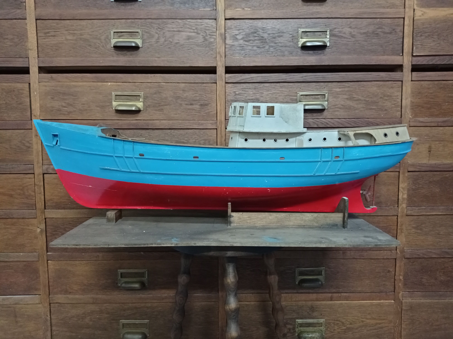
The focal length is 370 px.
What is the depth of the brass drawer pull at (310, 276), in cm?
113.5
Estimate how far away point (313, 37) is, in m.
1.06
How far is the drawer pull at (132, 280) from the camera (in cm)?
113.2
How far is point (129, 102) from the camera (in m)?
1.07
